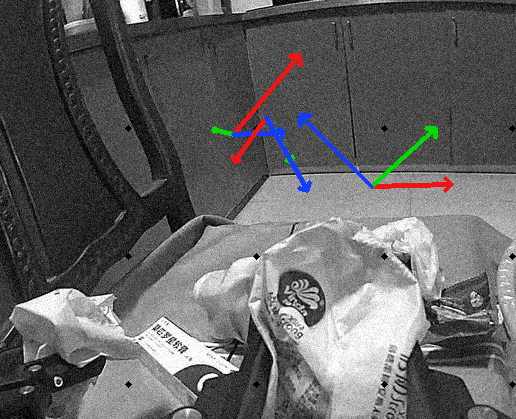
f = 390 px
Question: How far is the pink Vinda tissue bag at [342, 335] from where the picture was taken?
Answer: Roughly 102 millimetres from the viewpoint.

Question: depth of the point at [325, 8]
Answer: The depth is 1447 millimetres.

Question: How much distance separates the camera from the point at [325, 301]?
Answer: About 106 millimetres from the camera.

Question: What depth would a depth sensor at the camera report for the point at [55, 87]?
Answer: Maybe 392 millimetres.

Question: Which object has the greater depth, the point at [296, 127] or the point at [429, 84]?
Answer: The point at [296, 127] is further.

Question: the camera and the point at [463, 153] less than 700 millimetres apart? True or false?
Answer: false

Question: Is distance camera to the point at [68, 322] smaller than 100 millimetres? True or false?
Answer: false

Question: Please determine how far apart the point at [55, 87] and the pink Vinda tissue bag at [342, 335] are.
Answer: roughly 429 millimetres

